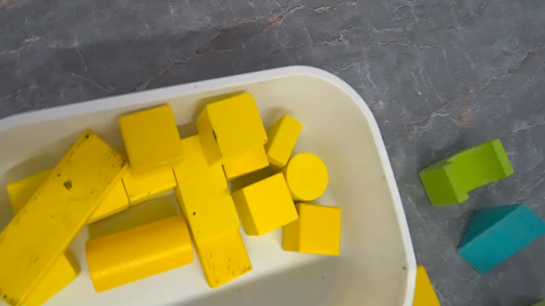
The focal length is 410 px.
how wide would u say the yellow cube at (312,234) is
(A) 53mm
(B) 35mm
B
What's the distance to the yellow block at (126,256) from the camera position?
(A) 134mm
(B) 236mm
B
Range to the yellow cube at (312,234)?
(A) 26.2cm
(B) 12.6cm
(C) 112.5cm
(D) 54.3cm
A
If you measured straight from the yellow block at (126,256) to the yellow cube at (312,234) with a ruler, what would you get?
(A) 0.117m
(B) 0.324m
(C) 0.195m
A
